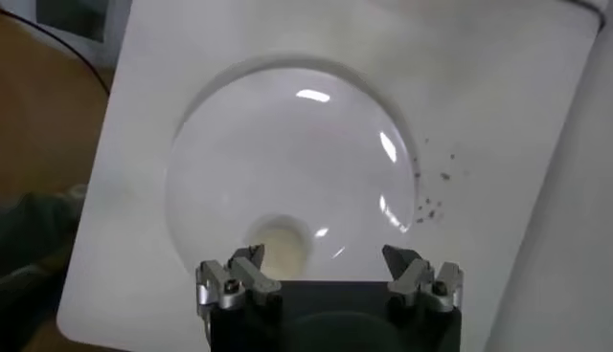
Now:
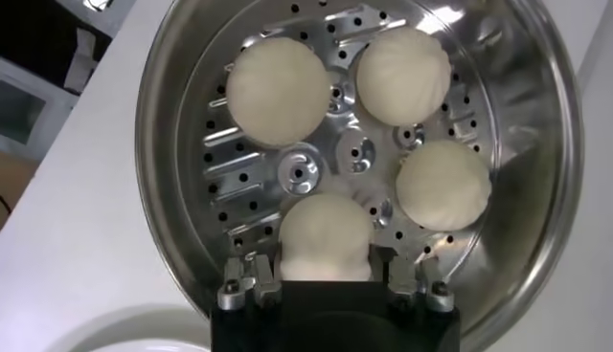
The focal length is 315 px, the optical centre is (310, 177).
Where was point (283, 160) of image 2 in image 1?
out of view
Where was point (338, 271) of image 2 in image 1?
out of view
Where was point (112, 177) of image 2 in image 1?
out of view
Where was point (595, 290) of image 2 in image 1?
out of view
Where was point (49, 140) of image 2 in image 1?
[120, 36]
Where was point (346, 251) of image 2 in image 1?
out of view
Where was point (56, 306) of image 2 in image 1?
[192, 63]
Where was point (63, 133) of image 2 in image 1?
out of view
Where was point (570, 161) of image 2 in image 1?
out of view
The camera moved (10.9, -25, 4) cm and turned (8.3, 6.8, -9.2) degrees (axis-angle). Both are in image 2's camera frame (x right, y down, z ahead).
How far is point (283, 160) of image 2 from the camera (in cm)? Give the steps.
Match in image 1: out of view, so can't triangulate
Estimated depth ≈ 24.8 cm
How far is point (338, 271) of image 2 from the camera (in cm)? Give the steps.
Match in image 1: out of view, so can't triangulate
Estimated depth ≈ 22.4 cm
